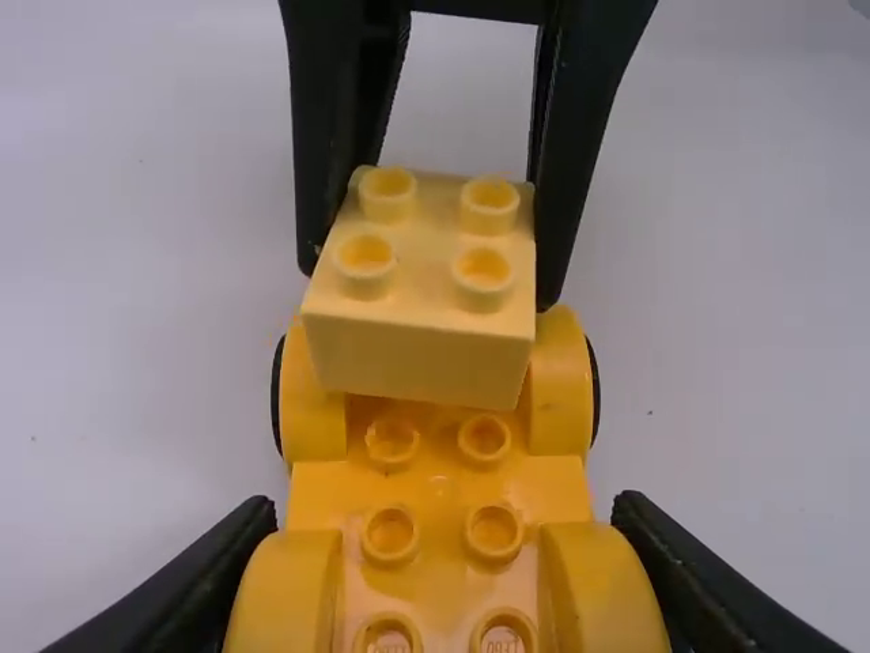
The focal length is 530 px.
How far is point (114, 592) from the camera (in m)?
0.098
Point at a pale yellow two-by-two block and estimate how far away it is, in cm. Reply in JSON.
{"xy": [420, 282], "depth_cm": 7.8}
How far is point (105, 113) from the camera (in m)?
0.210
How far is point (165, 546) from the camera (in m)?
0.104
